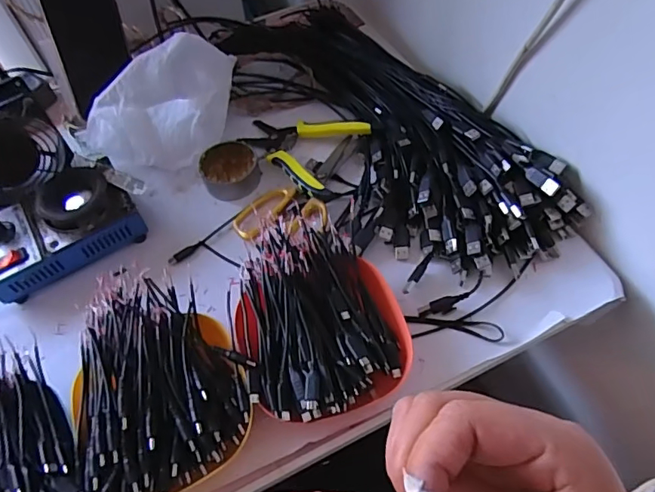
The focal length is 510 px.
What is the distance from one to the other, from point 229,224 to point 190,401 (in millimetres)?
201

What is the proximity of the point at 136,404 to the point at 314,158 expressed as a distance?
31.8 cm

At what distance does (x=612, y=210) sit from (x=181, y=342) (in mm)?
397

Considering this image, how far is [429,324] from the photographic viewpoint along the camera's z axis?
453mm

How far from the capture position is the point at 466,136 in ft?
1.700

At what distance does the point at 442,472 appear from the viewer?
0.580 feet

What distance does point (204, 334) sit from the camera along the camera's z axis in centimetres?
43.2

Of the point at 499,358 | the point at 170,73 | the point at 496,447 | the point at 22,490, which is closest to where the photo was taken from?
the point at 496,447

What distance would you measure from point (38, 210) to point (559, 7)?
1.628ft

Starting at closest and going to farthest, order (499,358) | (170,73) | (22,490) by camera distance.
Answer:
1. (22,490)
2. (499,358)
3. (170,73)

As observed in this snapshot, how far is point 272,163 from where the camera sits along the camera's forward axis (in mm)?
563

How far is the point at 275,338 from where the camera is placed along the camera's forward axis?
0.413 metres

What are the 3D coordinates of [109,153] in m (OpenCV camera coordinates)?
(-0.248, -0.105, 0.576)

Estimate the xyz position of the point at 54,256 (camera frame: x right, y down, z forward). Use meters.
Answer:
(-0.260, 0.010, 0.482)

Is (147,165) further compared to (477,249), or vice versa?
(147,165)

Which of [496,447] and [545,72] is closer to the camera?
[496,447]

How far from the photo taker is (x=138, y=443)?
36.5 centimetres

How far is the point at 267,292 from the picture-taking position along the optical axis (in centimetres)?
43.4

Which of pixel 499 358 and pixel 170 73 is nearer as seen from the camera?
pixel 499 358

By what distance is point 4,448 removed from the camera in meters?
0.373

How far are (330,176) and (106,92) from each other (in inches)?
10.55

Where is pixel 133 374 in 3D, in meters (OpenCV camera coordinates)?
(-0.150, 0.100, 0.391)

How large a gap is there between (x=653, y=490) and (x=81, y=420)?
1.250 feet
